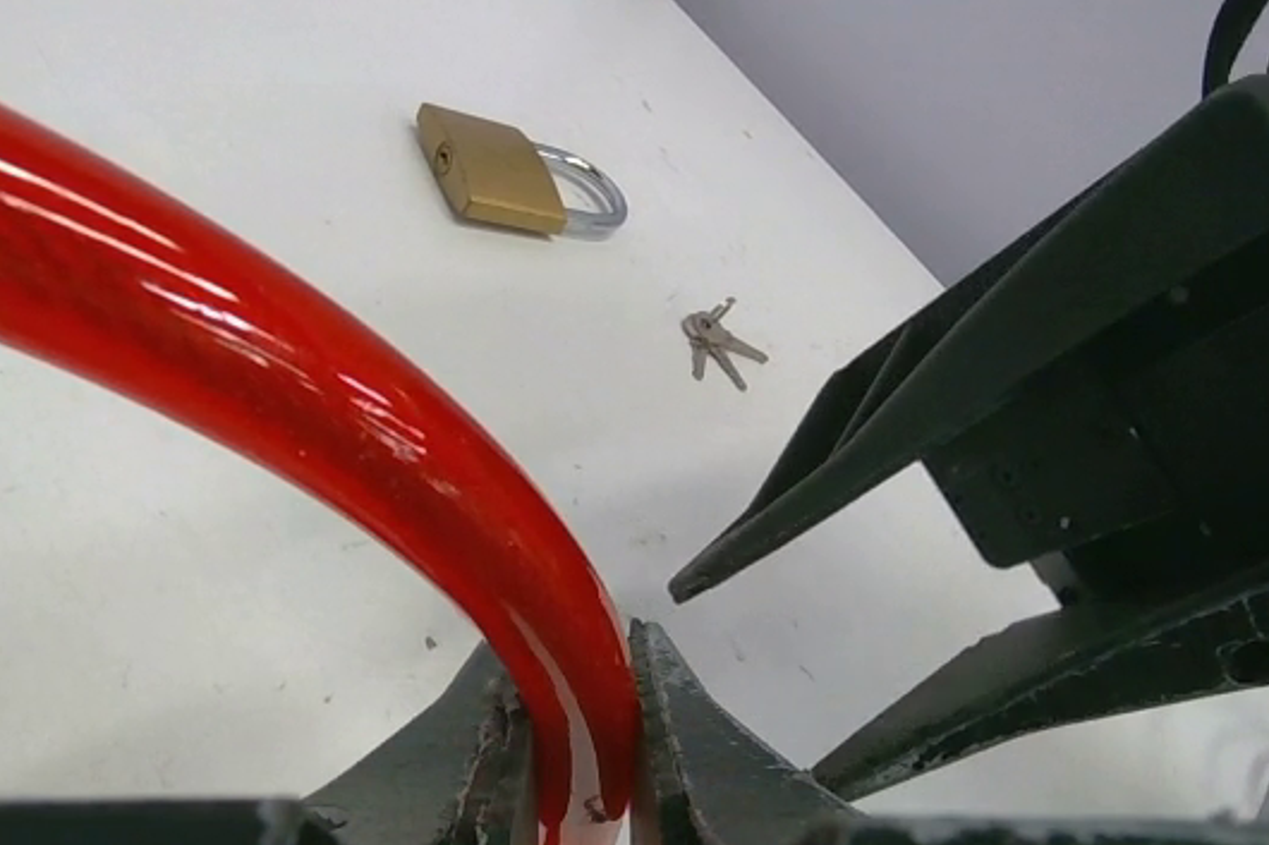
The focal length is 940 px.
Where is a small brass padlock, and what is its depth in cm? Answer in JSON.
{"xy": [487, 163], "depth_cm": 40.0}
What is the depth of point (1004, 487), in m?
0.203
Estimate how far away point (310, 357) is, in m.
0.069
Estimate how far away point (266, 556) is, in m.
0.253
